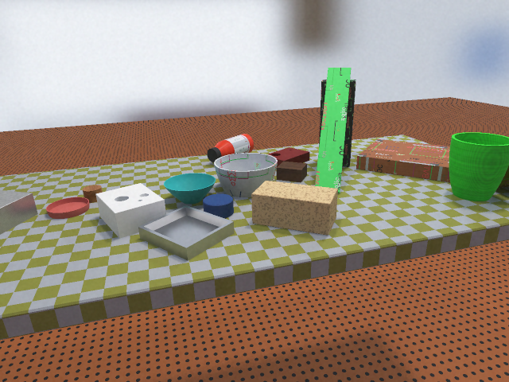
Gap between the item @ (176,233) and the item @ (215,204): 0.5 inches
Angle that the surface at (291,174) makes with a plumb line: 0°
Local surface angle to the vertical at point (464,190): 17°
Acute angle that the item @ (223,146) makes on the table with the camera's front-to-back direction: 38°
